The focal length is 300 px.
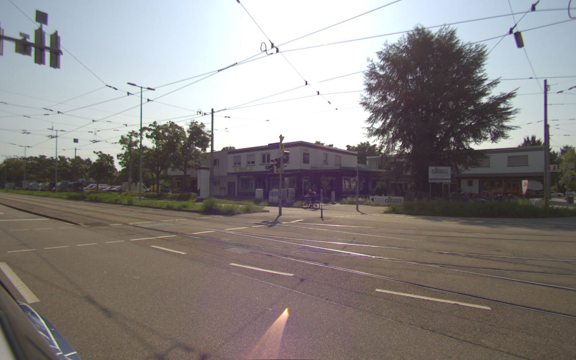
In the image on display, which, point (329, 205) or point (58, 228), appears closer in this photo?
point (58, 228)

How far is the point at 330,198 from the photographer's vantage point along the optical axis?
36067 mm

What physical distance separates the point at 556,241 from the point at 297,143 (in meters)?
27.8

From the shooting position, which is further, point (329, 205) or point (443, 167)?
point (443, 167)

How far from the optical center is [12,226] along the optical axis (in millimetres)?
11756

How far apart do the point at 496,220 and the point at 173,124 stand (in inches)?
1455

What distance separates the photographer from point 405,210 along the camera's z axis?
71.9 ft

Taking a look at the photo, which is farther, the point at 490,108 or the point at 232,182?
the point at 232,182

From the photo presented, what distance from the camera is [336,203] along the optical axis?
3084cm

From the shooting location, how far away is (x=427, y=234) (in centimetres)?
1061

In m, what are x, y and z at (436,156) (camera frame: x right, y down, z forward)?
(15.89, -2.32, 31.07)

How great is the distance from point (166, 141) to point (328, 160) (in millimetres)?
25159

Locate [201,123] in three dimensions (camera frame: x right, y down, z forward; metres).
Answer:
(-11.39, -7.46, 41.65)

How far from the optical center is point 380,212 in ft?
74.2

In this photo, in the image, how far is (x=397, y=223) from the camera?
46.6 ft

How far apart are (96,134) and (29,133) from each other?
4.78m

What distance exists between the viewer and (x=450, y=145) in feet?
102

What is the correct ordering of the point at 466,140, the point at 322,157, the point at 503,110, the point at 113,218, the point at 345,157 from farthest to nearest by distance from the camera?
1. the point at 345,157
2. the point at 322,157
3. the point at 466,140
4. the point at 503,110
5. the point at 113,218

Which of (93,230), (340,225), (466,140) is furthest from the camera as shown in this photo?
(466,140)

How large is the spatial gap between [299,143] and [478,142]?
19137 mm

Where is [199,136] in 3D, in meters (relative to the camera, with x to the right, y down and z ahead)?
(-11.50, -5.57, 40.90)

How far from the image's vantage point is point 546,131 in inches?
1087

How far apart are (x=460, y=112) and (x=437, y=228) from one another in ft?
76.3
